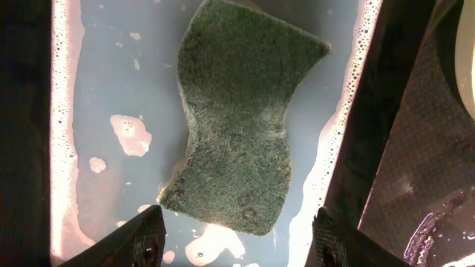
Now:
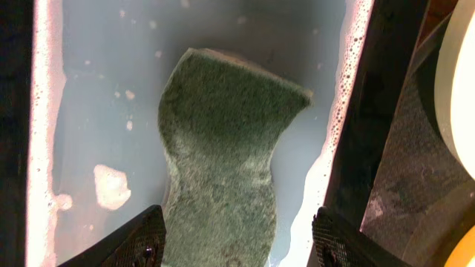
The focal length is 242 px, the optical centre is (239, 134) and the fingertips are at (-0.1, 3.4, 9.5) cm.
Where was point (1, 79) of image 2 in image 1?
[24, 25]
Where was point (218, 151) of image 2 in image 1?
[236, 100]
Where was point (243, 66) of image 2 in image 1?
[262, 12]
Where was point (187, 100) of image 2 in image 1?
[206, 47]
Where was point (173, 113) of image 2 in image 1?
[192, 62]
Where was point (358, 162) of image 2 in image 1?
[374, 115]
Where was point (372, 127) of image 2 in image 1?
[390, 79]
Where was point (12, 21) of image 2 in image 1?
out of view
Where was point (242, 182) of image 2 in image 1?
[258, 133]
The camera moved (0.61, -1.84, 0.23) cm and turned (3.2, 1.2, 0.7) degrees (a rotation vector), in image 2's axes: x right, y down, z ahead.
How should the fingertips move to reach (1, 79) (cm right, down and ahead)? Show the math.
Match in image 1: (24, 25)
Lens distortion: small
Without the rotation = (24, 25) rotated by (-3.2, -1.2, -0.7) degrees = (19, 42)
Parallax in y = 42 - 79 = -37 px
Pixels from centre = 42 - 134 = -92 px
Depth = (focal length · move down - pixels from centre · move ahead) / parallax = (242 · (-1.84) - (-92) · 0.23) / (-37) = (-445.28 - (-21.16)) / (-37) = -424.12 / (-37) = 11.5 cm
Right of the camera ≈ -11.5 cm
Down from the camera ≈ -2.6 cm
Offset = (right, down, depth) - fingertips = (-11.5, -2.6, 11.5) - (-0.1, 3.4, 9.5) = (-11.4, -6.0, 2.0) cm
Between the fingers? no
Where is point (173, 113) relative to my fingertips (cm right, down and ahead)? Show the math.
Match in image 1: (192, 62)
Lens distortion: small
Without the rotation = (192, 62) rotated by (-3.2, -1.2, -0.7) degrees = (187, 77)
Parallax in y = 77 - 113 = -36 px
Pixels from centre = 77 - 134 = -57 px
Depth = (focal length · move down - pixels from centre · move ahead) / parallax = (242 · (-1.84) - (-57) · 0.23) / (-36) = (-445.28 - (-13.11)) / (-36) = -432.17 / (-36) = 12.0 cm
Right of the camera = (x - centre x) · depth / focal length = (173 - 239) · 12.0 / 242 = -3.3 cm
Down from the camera = (y - centre y) · depth / focal length = (113 - 134) · 12.0 / 242 = -1.0 cm
Offset = (right, down, depth) - fingertips = (-3.3, -1.0, 12.0) - (-0.1, 3.4, 9.5) = (-3.2, -4.4, 2.5) cm
Between the fingers? no
